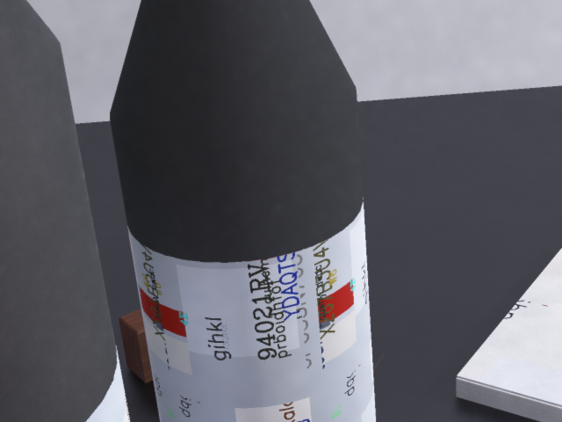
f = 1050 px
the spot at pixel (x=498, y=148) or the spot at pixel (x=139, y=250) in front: spot at pixel (x=139, y=250)
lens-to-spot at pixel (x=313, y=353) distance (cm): 32.4
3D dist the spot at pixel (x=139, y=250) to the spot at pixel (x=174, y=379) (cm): 4.4
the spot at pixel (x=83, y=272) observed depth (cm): 22.8
